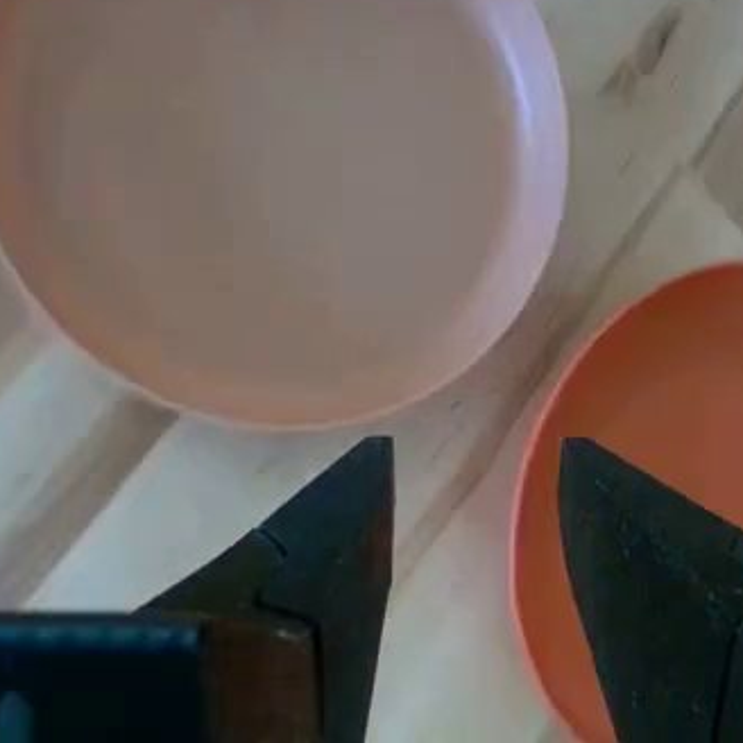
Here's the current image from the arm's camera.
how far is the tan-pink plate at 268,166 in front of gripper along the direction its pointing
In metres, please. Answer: 0.149 metres
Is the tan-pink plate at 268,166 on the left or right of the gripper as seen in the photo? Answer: left
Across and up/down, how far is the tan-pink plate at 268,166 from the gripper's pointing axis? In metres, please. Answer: 0.060 metres to the left, 0.028 metres up
